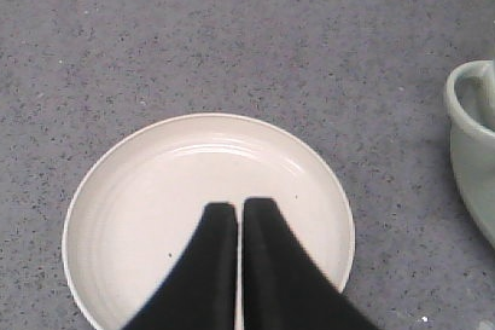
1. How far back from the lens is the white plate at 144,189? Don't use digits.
Seventeen inches.
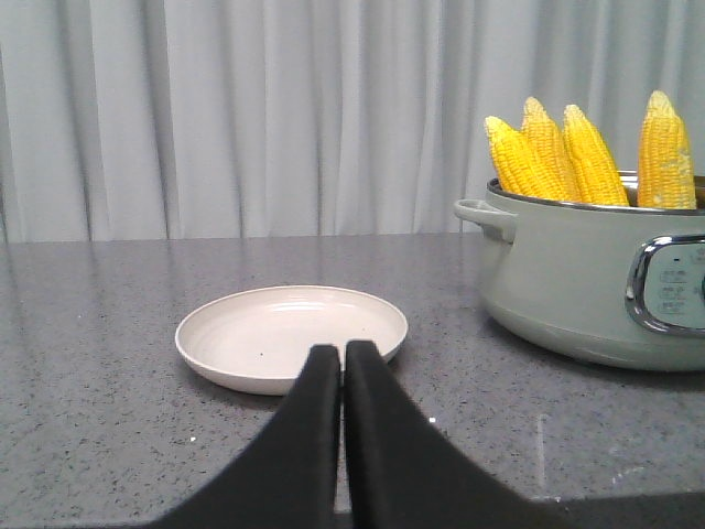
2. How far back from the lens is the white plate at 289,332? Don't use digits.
Nineteen inches.
